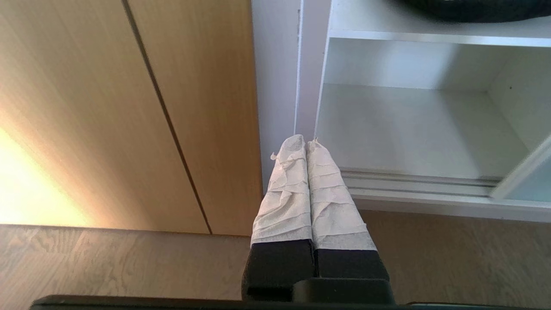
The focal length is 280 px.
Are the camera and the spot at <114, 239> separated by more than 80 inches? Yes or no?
No
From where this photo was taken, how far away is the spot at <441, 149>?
The camera is 1.000 meters from the spot at <441, 149>.
